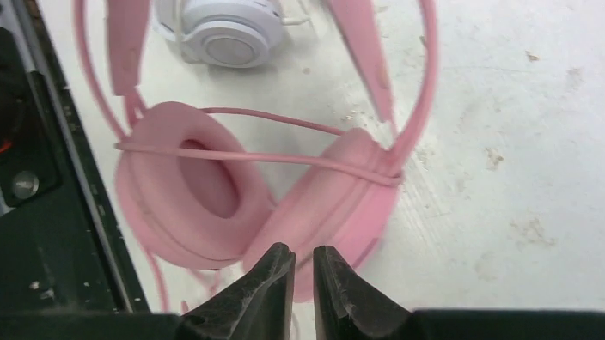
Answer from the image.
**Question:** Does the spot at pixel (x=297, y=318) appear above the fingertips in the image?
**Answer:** No.

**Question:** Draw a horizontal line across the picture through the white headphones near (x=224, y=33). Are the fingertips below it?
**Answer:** Yes.

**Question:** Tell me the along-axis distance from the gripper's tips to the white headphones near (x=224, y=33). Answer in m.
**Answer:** ~0.221 m.

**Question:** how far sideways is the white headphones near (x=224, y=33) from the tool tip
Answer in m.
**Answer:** Left 0.066 m.

